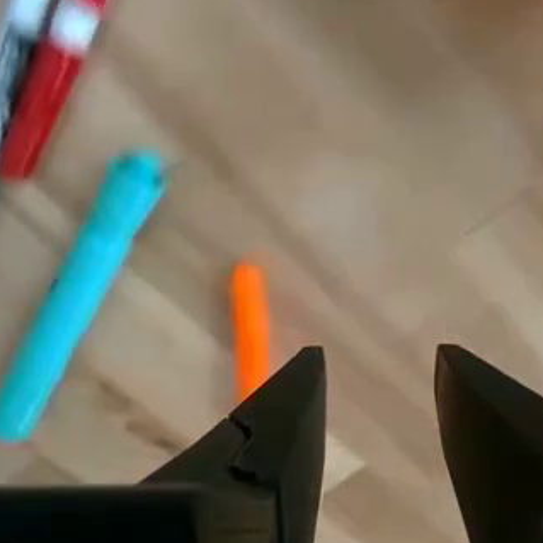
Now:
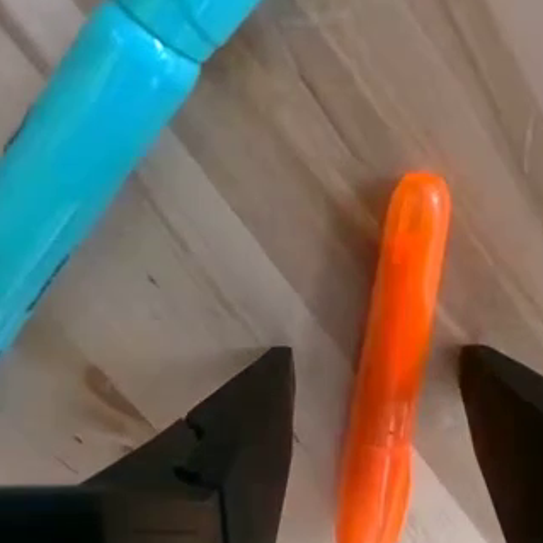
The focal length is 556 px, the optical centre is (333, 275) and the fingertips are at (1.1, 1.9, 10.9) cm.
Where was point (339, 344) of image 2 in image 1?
[229, 349]
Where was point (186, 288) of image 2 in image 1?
[149, 331]
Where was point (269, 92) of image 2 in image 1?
[166, 238]
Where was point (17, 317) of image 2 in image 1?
[63, 365]
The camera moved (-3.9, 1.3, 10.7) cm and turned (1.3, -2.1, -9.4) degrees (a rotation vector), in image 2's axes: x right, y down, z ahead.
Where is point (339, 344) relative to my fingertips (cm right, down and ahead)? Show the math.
Same point in image 1: (229, 349)
Lens distortion: small
Without the rotation = (229, 349) rotated by (-1.3, 2.1, 9.4) degrees = (238, 345)
Parallax in x = 238 - 339 = -101 px
Pixels from centre = 238 - 333 = -95 px
Depth = (focal length × move right - pixels from centre × move ahead) / parallax = (556 × (-3.9) - (-95) × 10.7) / (-101) = (-2168.4 - (-1016.5)) / (-101) = -1151.9 / (-101) = 11.4 cm
Right of the camera = (x - centre x) × depth / focal length = (339 - 333) × 11.4 / 556 = 0.1 cm
Down from the camera = (y - centre y) × depth / focal length = (344 - 275) × 11.4 / 556 = 1.4 cm
Offset = (right, down, depth) - fingertips = (0.1, 1.4, 11.4) - (1.1, 1.9, 10.9) = (-1.0, -0.5, 0.5) cm
If I closed now, would that point be between the fingertips? maybe
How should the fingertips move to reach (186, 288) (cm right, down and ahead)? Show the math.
Same point in image 1: (149, 331)
Lens distortion: small, but the shift is too small to rely on once the turn is undone
Depth ≈ 10.6 cm
Right of the camera = (x - centre x) × depth / focal length = (186 - 333) × 10.6 / 556 = -2.8 cm
Down from the camera = (y - centre y) × depth / focal length = (288 - 275) × 10.6 / 556 = 0.2 cm
Offset = (right, down, depth) - fingertips = (-2.8, 0.2, 10.6) - (1.1, 1.9, 10.9) = (-3.9, -1.7, -0.3) cm
If I closed now, would that point be between the fingertips? maybe
